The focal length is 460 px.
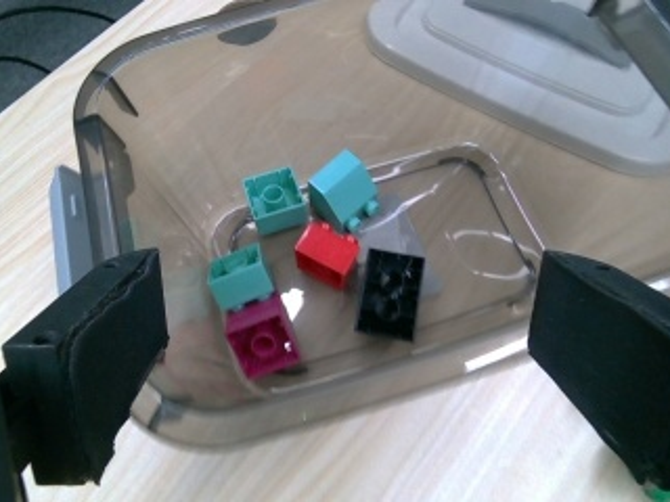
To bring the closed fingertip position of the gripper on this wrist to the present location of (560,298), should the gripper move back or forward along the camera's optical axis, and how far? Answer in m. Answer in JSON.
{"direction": "back", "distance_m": 0.025}

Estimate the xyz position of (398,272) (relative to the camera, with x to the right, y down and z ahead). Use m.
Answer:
(0.035, 0.012, 0.253)

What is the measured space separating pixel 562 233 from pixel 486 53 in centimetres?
13.8

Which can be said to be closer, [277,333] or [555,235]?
[277,333]

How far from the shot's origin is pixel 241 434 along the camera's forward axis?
0.418ft

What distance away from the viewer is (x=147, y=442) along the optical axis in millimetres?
245

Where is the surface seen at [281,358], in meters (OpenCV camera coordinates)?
(-0.029, 0.059, 0.246)

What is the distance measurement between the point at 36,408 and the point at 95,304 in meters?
0.018

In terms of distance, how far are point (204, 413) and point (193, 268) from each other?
0.421 ft

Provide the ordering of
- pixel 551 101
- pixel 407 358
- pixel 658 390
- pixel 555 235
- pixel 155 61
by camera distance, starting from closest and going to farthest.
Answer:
pixel 658 390 < pixel 407 358 < pixel 155 61 < pixel 555 235 < pixel 551 101

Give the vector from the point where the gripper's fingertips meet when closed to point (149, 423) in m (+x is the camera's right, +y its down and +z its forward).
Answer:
(-0.056, 0.043, 0.015)

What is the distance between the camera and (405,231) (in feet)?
0.949

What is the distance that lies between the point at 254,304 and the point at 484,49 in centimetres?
24.3

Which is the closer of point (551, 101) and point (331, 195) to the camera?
point (331, 195)

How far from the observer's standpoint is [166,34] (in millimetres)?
183

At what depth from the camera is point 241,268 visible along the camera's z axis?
9.69 inches

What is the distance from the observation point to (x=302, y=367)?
0.259 m

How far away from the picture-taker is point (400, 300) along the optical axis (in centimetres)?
24.9

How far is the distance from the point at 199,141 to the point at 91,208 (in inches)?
3.67

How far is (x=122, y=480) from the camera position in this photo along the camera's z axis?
238mm

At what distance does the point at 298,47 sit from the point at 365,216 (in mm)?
112

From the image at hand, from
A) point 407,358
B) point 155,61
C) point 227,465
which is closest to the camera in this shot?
point 407,358

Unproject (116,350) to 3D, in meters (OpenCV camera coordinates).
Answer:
(-0.038, 0.017, 0.076)

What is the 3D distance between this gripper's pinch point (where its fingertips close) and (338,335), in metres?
0.158

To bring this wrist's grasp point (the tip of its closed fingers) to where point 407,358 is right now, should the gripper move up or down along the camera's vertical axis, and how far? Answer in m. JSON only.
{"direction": "down", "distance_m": 0.025}

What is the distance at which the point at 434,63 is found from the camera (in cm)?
32.6
